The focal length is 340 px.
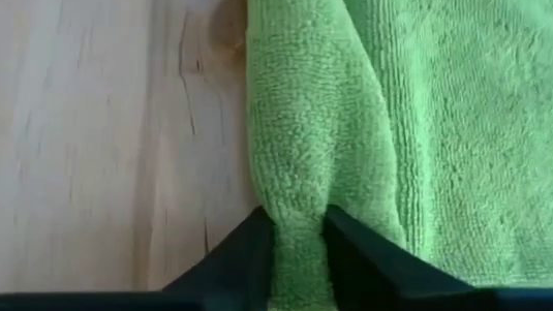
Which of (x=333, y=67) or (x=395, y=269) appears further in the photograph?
(x=333, y=67)

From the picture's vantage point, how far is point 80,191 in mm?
80

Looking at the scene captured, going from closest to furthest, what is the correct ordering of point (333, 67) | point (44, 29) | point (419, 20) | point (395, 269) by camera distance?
point (395, 269) < point (44, 29) < point (333, 67) < point (419, 20)

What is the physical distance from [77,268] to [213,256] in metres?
0.03

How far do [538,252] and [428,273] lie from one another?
0.09 metres

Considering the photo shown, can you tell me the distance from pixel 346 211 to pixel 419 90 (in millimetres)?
59

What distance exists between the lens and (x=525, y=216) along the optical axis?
0.425ft

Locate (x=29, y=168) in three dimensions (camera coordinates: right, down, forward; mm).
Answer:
(-59, 3, 78)

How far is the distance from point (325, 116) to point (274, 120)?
16mm

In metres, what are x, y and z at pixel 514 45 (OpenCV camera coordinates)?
(0.102, -0.047, 0.148)

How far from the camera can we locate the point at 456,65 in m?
0.14

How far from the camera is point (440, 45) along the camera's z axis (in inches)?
5.45

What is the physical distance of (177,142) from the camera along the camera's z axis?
9.1cm

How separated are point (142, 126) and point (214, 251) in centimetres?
3.9

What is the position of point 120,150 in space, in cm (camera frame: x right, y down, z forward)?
(-4.0, -0.1, 8.5)

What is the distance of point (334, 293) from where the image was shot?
9.4 centimetres

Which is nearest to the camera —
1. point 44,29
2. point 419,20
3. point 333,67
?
point 44,29

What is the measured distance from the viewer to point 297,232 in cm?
9.1

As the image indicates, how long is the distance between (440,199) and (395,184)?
0.077ft

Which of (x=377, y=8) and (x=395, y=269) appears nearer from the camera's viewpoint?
(x=395, y=269)

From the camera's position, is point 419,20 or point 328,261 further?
point 419,20

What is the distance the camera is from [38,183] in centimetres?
7.8

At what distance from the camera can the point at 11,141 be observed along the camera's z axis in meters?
0.08
